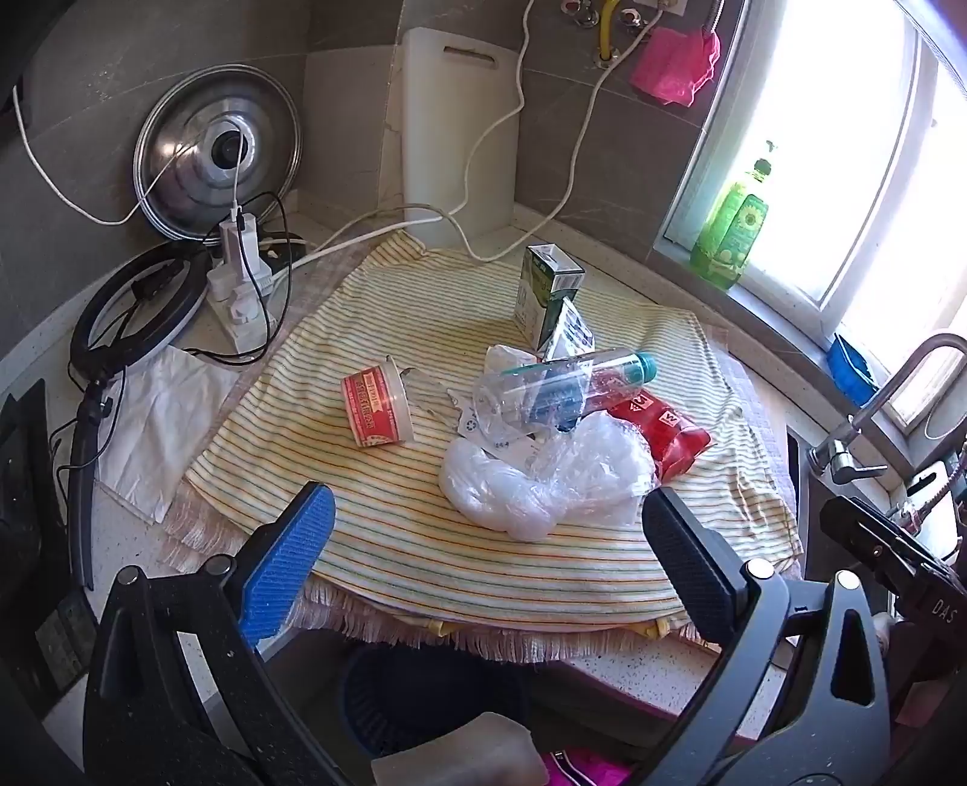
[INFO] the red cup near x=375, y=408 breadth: 5 cm.
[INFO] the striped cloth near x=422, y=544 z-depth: 26 cm.
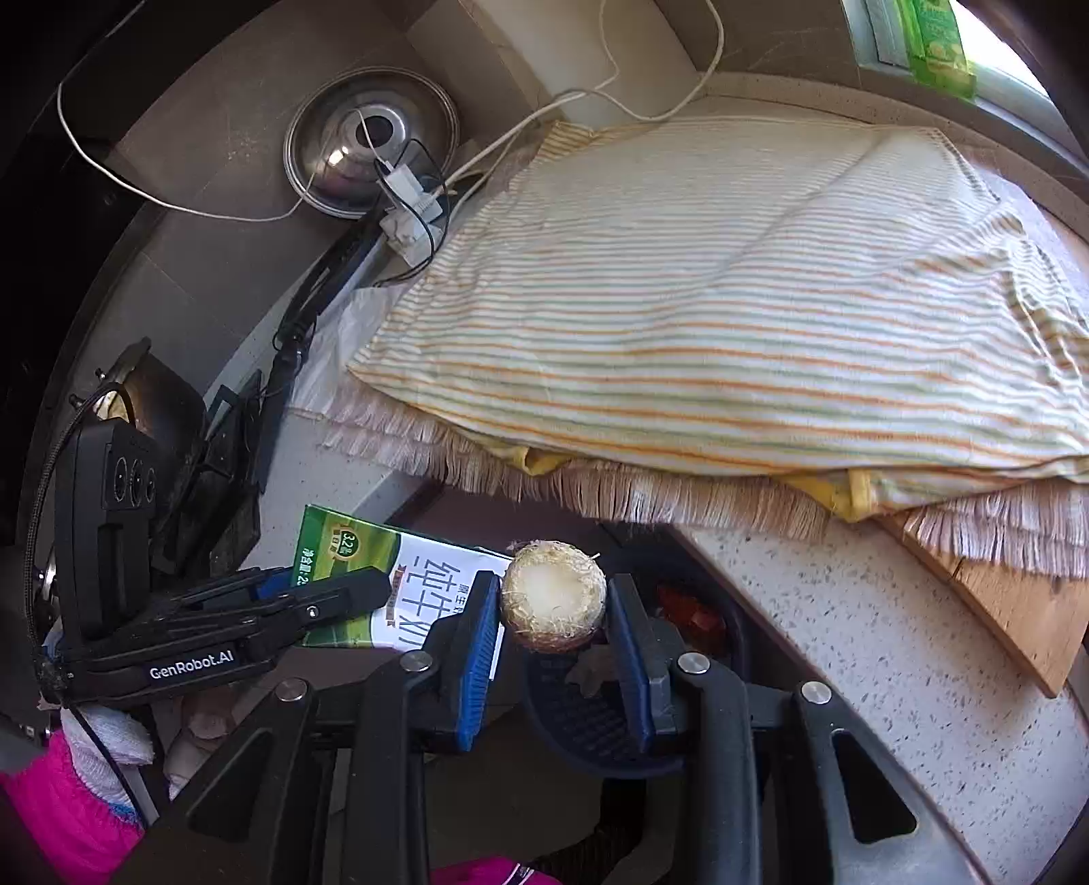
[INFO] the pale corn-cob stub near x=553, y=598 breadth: 3 cm.
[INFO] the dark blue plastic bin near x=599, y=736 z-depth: 43 cm.
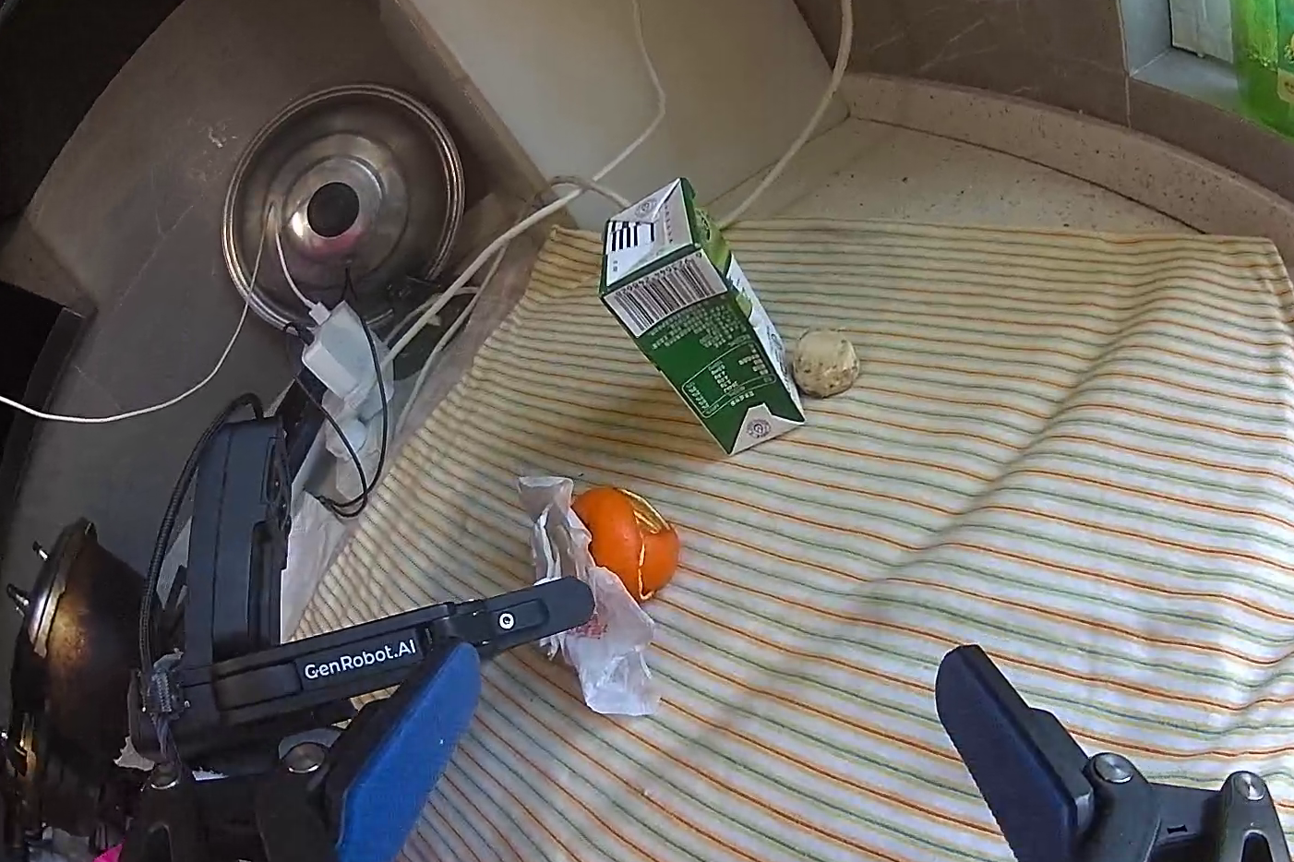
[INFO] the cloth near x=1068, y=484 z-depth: 18 cm.
